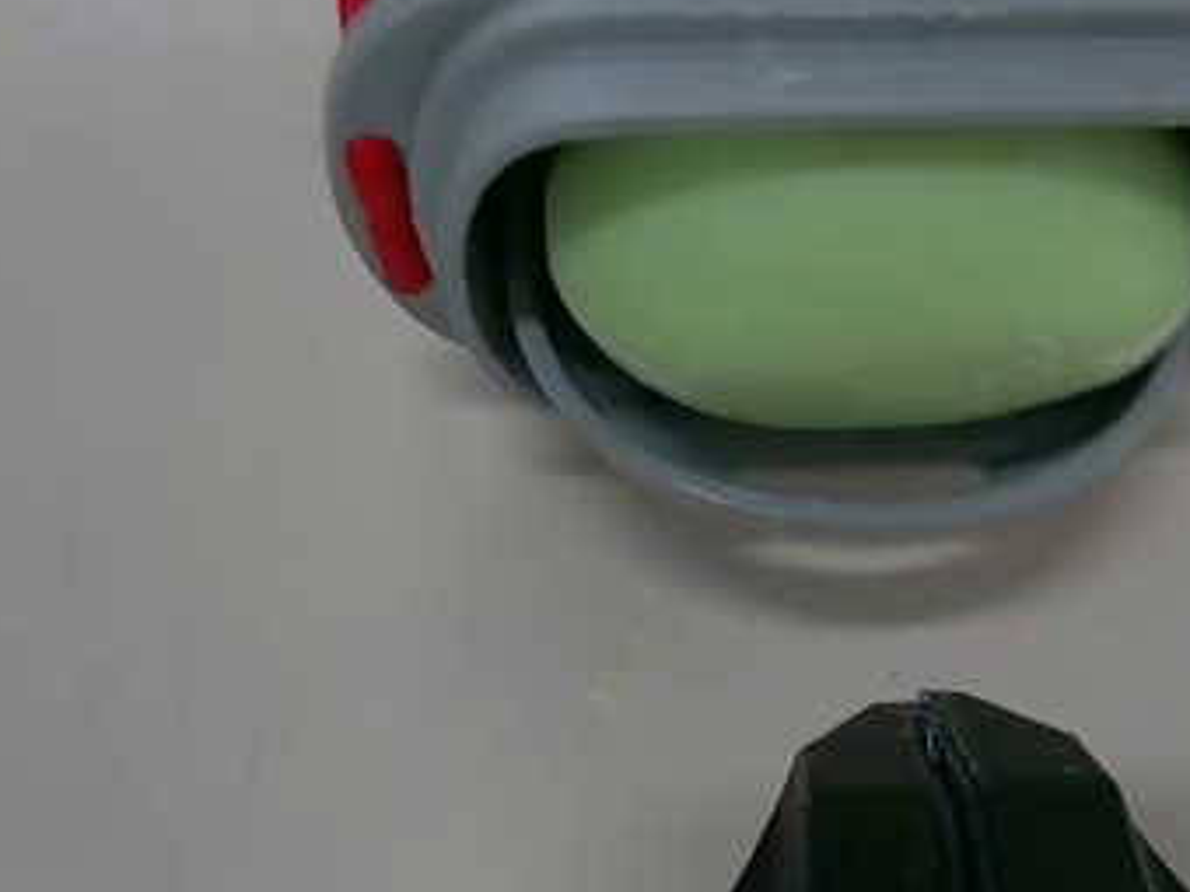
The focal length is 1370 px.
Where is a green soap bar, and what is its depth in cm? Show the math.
Position in the image: (789, 278)
Edge pixels: (875, 136), (879, 426)
Size in pixels = √((879 − 875)² + (426 − 136)²) = 290 px
Real size ≈ 2.2 cm
Depth = focal length × real size ÷ size in pixels = 1370 × 2.2 ÷ 290 = 10.4 cm
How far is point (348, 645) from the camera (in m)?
0.124
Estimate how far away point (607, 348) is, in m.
0.105
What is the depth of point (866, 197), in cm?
9.5
